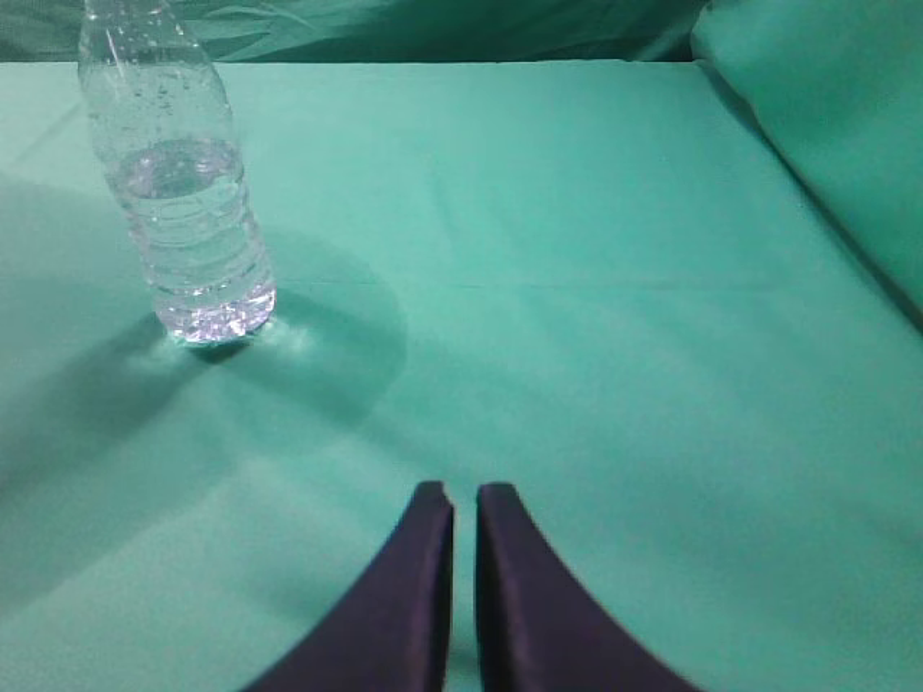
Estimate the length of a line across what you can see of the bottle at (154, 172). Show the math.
Actual size ≈ 5.2 cm
Edges: (109, 184), (240, 151)
Apparent size = √((240 - 109)² + (184 - 151)²) = 135 px
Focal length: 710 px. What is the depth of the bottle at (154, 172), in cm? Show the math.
Depth = focal length × actual size / apparent size = 710 × 5.2 / 135 = 27.3 cm
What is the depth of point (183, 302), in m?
0.32
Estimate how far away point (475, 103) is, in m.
0.58
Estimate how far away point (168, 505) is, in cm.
28.1
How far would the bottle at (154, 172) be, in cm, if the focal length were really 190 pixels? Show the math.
Depth = focal length × actual size / apparent size = 190 × 5.2 / 135 = 7.3 cm
